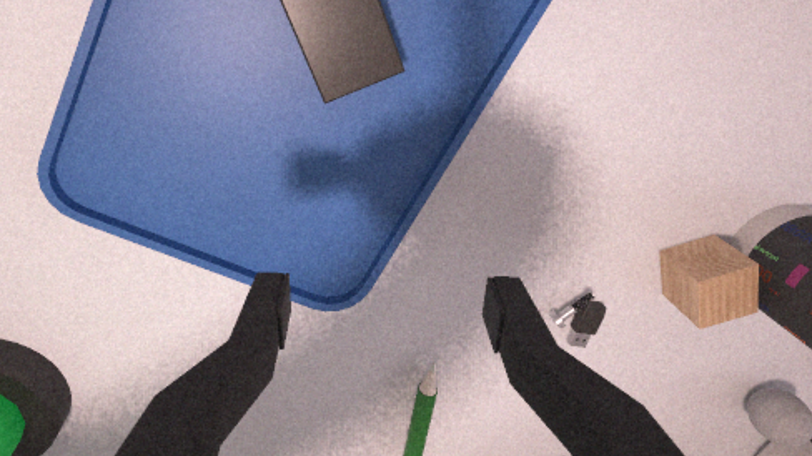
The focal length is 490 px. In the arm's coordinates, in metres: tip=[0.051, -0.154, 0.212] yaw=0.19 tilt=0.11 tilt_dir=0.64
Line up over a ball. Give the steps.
Ball: at (781, 416)
Where the gripper would land: (356, 163)
Gap right in the picture: about 0.295 m
Gap up in the picture: about -0.184 m
Picture right, in the arm's axes = (cos(yaw), sin(yaw)) = (cos(0.19), sin(0.19)) = (0.982, 0.189)
Picture up, in the arm's axes = (-sin(yaw), cos(yaw)) = (-0.189, 0.982)
Move = gap right * picture right + gap up * picture up = 0.295 * (0.982, 0.189) + (-0.184) * (-0.189, 0.982) = (0.324, -0.125) m
New position = tip + move = (0.051, -0.154) + (0.324, -0.125) = (0.375, -0.279) m
Distance to move = sqrt(0.324^2 + (-0.125)^2) = 0.347 m
Already lined up (within 0.02 m)? 0.347 >= 0.02, so no
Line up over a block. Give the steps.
Block: at (330, 0)
Where the gripper would land: (356, 163)
Gap right in the picture: about -0.015 m
Gap up in the picture: about 0.086 m
Picture right, in the arm's axes = (cos(yaw), sin(yaw)) = (cos(0.19), sin(0.19)) = (0.982, 0.189)
Picture up, in the arm's axes = (-sin(yaw), cos(yaw)) = (-0.189, 0.982)
Move = gap right * picture right + gap up * picture up = -0.015 * (0.982, 0.189) + 0.086 * (-0.189, 0.982) = (-0.031, 0.082) m
New position = tip + move = (0.051, -0.154) + (-0.031, 0.082) = (0.020, -0.072) m
Distance to move = sqrt((-0.031)^2 + 0.082^2) = 0.088 m
Already lined up (within 0.02 m)? 0.088 >= 0.02, so no
